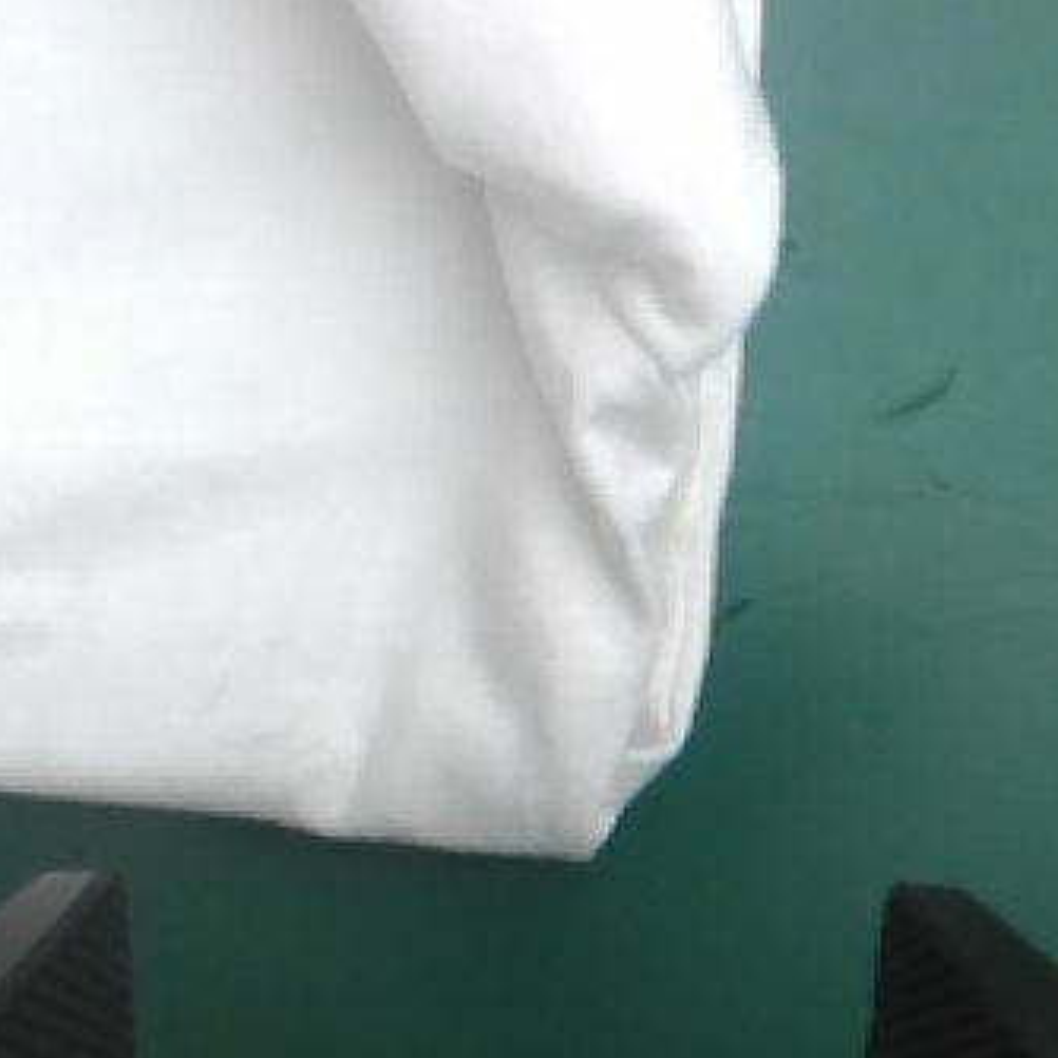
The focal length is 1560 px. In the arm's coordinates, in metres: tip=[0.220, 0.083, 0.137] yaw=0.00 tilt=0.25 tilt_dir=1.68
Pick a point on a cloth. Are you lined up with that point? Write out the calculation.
Cloth: at (131, 350)
Going straight down, the gripper lands at: (510, 801)
Offset right in the picture ≈ -0.043 m
Offset up in the picture ≈ 0.051 m
Picture right, in the arm's axes = (cos(yaw), sin(yaw)) = (cos(0.00), sin(0.00)) = (1.000, 0.000)
Picture up, in the arm's axes = (-sin(yaw), cos(yaw)) = (0.000, 1.000)
Move = offset right * picture right + offset up * picture up = -0.043 * (1.000, 0.000) + 0.051 * (0.000, 1.000) = (-0.043, 0.051) m
Goal = tip + move = (0.220, 0.083) + (-0.043, 0.051) = (0.177, 0.134) m
Length of the move = sqrt((-0.043)^2 + 0.051^2) = 0.067 m
Lined up (within 0.02 m)? 0.067 >= 0.02, so no
